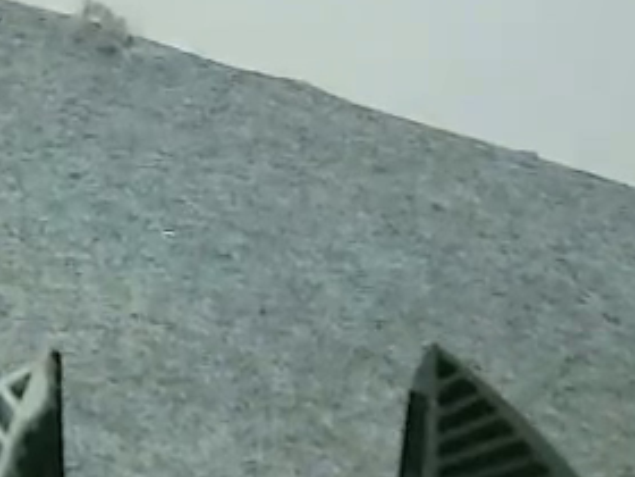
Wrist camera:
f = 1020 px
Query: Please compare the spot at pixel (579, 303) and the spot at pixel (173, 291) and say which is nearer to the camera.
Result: The spot at pixel (173, 291).
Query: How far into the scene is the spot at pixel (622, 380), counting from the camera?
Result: Approximately 15.2 inches.
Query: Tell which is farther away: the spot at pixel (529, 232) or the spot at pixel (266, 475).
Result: The spot at pixel (529, 232).
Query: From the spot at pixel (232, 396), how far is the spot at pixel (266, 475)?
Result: Approximately 1.2 inches.
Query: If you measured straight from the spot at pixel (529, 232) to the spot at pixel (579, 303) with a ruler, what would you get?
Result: Approximately 1.7 inches.
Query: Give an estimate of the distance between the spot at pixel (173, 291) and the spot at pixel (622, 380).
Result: Approximately 6.4 inches.
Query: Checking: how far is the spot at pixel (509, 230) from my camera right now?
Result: Approximately 17.5 inches.
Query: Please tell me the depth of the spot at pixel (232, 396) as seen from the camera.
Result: Approximately 12.8 inches.
